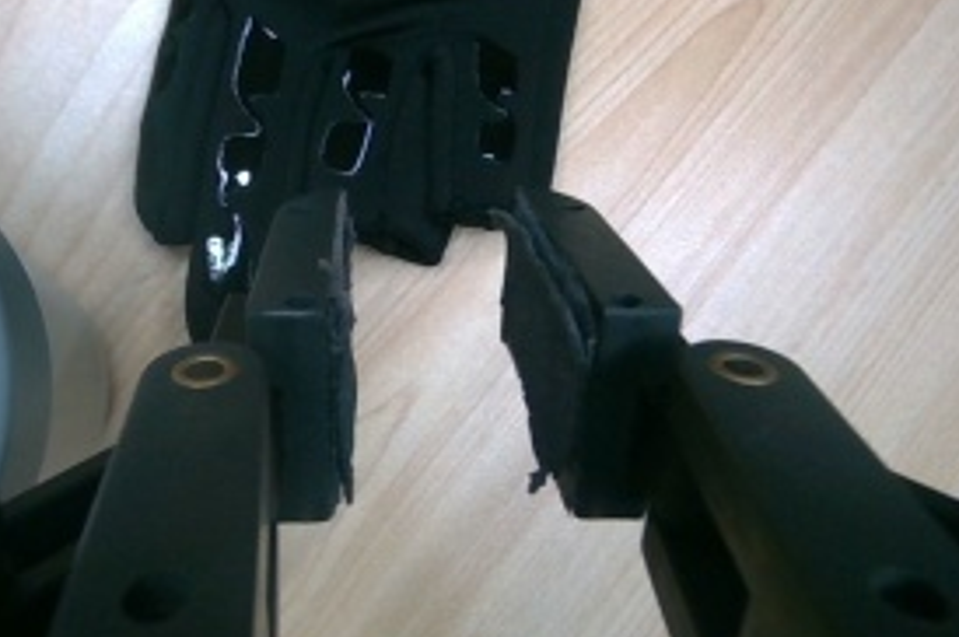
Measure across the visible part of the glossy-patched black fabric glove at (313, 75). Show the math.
Physical size ≈ 9.6 cm
Endpoints: (159, 46), (558, 122)
Size in the image = sqrt((558 - 159)^2 + (122 - 46)^2) = 406 px
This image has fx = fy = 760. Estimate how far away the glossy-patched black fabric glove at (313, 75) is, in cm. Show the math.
Distance = focal length * physical size / size in the image = 760 * 9.6 / 406 = 18.0 cm
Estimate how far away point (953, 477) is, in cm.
19.2
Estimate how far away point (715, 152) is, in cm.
19.7
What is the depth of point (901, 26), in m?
0.21
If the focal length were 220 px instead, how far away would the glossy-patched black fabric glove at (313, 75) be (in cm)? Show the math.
Distance = focal length * physical size / size in the image = 220 * 9.6 / 406 = 5.2 cm
